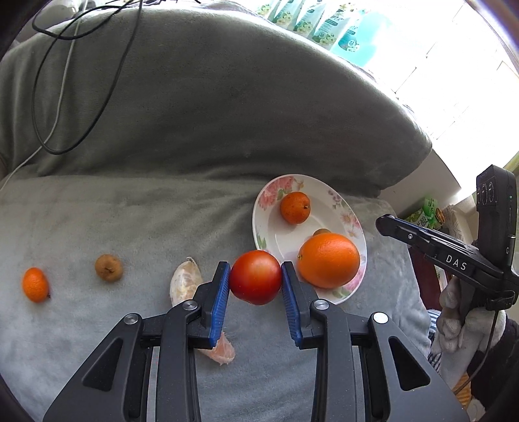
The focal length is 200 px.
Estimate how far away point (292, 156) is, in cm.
28.1
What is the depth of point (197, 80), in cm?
15.9
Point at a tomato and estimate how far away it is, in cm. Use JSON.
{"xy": [255, 277], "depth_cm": 10.3}
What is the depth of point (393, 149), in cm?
28.8
